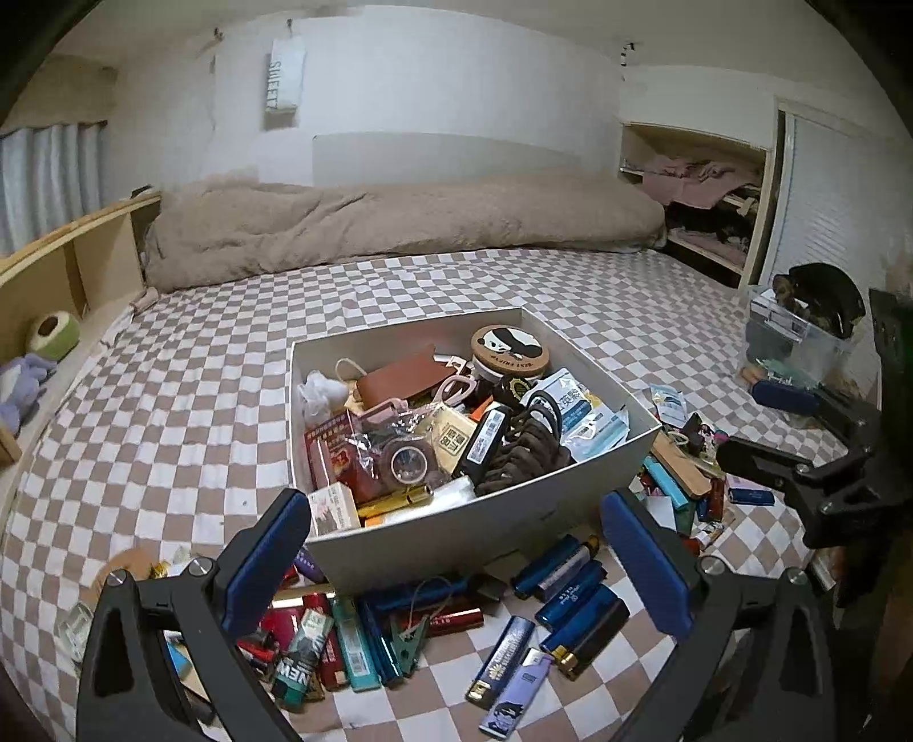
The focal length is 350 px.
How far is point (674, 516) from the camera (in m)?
0.307
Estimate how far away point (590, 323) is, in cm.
69.2
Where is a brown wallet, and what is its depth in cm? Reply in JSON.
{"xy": [407, 377], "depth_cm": 37.1}
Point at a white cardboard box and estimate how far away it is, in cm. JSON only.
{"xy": [464, 537], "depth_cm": 24.0}
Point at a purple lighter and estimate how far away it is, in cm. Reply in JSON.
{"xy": [521, 689], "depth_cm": 18.1}
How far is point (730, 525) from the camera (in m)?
0.291
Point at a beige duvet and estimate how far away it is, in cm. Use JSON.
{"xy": [233, 230], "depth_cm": 76.1}
